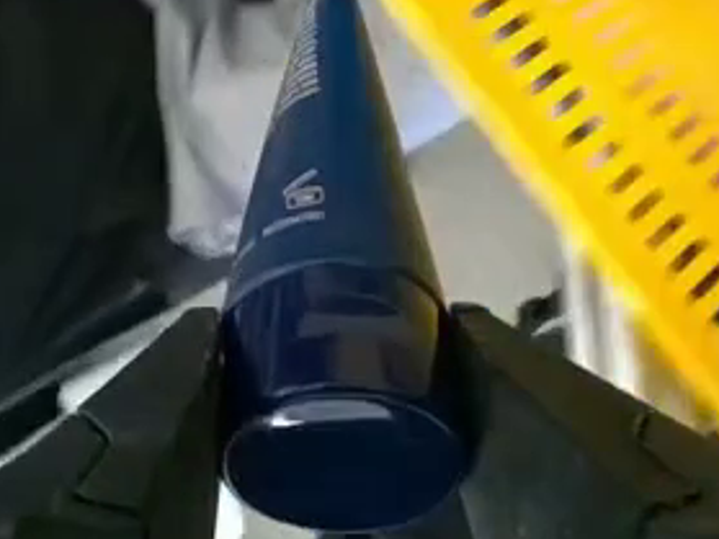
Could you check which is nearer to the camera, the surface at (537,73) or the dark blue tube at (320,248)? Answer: the dark blue tube at (320,248)
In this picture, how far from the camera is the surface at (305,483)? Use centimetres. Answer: 9.3 cm
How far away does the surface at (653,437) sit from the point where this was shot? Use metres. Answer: 0.075 m
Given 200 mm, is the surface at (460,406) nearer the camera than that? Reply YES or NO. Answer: YES
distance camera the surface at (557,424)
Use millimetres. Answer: 77 mm
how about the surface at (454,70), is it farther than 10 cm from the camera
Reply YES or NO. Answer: YES
